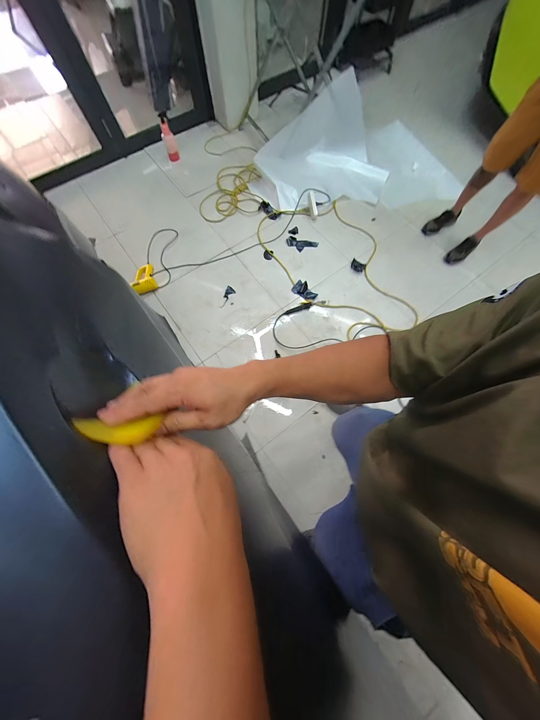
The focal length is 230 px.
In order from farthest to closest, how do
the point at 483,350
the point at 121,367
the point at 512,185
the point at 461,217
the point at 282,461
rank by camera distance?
1. the point at 461,217
2. the point at 512,185
3. the point at 282,461
4. the point at 121,367
5. the point at 483,350

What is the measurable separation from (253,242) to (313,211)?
48.9 cm

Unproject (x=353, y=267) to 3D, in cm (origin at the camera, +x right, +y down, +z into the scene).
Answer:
(58.0, -64.2, 161.3)

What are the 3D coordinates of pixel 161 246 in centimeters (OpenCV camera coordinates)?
(-76.4, -79.6, 164.0)

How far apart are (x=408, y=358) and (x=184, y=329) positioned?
1393 mm

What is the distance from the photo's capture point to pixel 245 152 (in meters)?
2.01

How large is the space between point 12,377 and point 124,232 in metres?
2.12

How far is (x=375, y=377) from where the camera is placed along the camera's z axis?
1.003 feet

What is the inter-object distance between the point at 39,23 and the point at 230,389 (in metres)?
2.51

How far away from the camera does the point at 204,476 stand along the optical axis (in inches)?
7.51

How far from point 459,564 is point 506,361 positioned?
174mm

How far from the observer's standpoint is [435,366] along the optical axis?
0.856ft

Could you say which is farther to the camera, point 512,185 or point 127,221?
point 127,221

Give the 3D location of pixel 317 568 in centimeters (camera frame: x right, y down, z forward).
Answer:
(12.1, 52.8, 59.0)

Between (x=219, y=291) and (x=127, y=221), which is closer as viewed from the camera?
(x=219, y=291)

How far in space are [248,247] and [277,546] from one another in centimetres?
169.9

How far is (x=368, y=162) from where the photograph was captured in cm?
184.1

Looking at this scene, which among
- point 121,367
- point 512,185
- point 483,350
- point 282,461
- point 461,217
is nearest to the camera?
point 483,350

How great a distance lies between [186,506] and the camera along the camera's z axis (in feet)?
0.55

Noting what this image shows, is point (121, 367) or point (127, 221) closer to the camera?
point (121, 367)

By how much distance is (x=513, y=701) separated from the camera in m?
0.17

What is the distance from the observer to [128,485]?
6.96 inches

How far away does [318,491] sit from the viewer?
1195 millimetres
